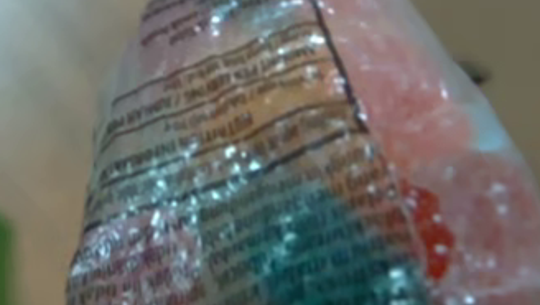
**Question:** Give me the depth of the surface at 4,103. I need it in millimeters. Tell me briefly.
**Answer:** From the viewpoint of this photo, the surface at 4,103 is 354 millimeters away.

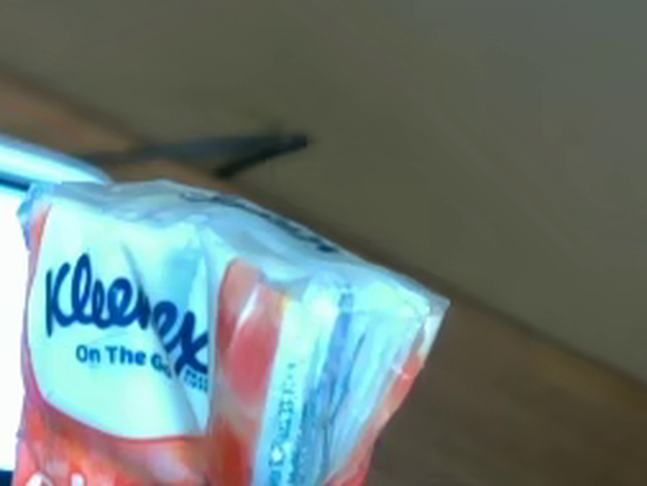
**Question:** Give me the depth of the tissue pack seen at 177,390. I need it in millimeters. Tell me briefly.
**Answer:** From the viewpoint of this photo, the tissue pack seen at 177,390 is 98 millimeters away.

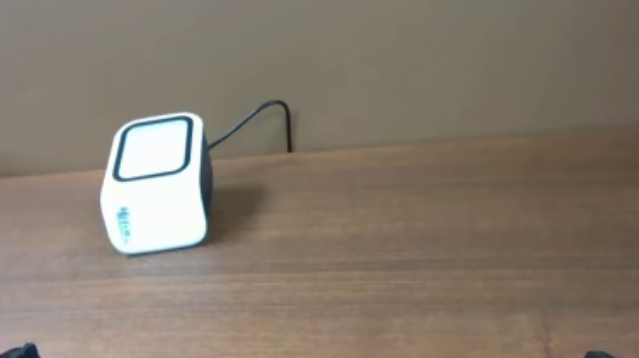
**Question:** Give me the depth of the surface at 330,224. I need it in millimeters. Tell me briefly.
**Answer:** From the viewpoint of this photo, the surface at 330,224 is 494 millimeters away.

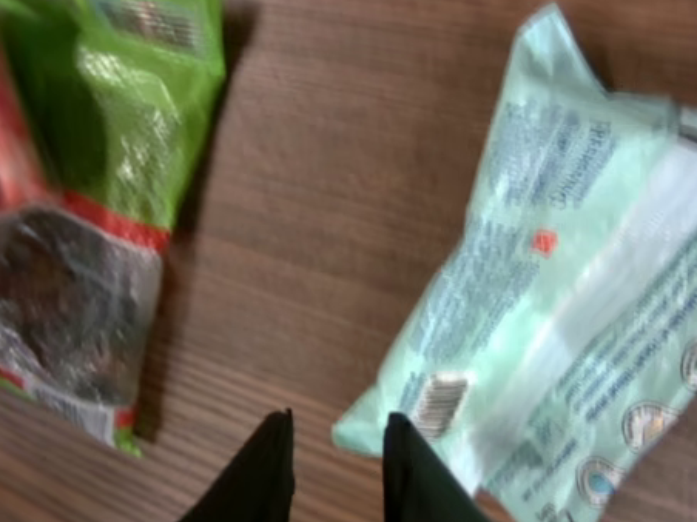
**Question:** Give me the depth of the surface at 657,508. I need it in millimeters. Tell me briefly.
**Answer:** From the viewpoint of this photo, the surface at 657,508 is 148 millimeters away.

